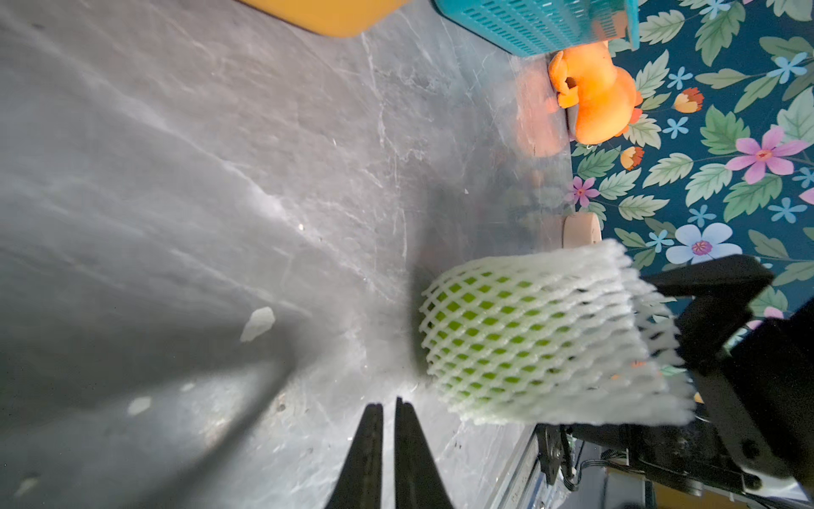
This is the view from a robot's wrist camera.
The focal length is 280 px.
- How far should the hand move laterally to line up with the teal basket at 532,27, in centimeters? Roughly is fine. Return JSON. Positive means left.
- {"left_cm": -12}
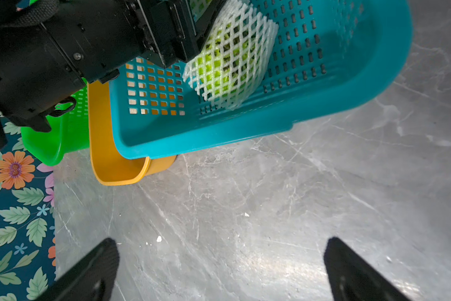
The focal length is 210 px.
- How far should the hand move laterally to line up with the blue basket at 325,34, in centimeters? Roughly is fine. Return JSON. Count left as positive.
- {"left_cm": -11}
